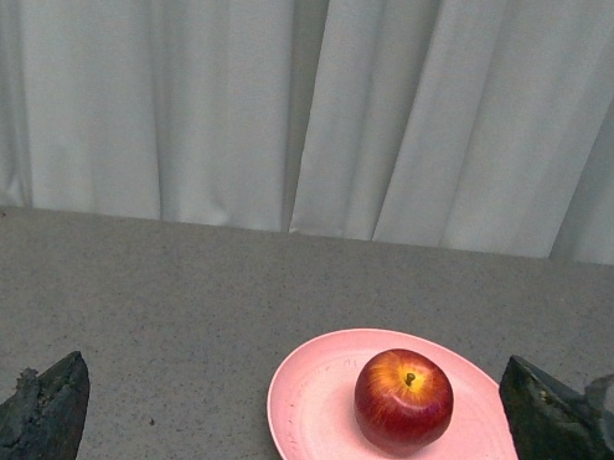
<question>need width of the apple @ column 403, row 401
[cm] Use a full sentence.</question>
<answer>The width of the apple @ column 403, row 401 is 7.8cm.</answer>
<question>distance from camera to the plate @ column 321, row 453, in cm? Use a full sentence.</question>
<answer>The plate @ column 321, row 453 appears at a camera distance of 41.3cm.</answer>
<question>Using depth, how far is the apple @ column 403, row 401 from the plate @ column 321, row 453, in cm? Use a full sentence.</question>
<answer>Measured point to point, the apple @ column 403, row 401 and the plate @ column 321, row 453 are 8.4cm apart.</answer>
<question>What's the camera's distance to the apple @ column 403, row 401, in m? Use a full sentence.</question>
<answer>Looking through the camera, the apple @ column 403, row 401 is about 0.381m away.</answer>
